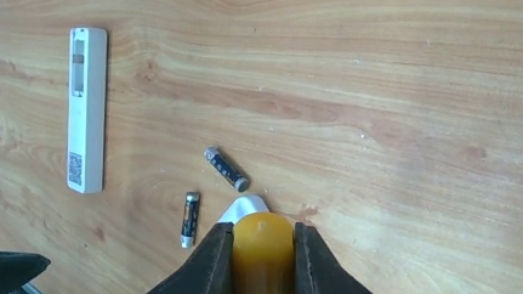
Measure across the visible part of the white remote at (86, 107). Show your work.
True span: about 14.6 cm
Opposite edges: (84, 192), (88, 28)
Span in the image = sqrt((88 - 84)^2 + (192 - 28)^2) = 164 px
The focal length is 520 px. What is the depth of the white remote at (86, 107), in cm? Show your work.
Distance = focal length * true span / span in the image = 520 * 14.6 / 164 = 46.3 cm
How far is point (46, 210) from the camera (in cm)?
59.1
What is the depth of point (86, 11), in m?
0.494
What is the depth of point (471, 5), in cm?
23.8
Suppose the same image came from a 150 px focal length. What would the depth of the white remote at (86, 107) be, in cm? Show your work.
Distance = focal length * true span / span in the image = 150 * 14.6 / 164 = 13.4 cm
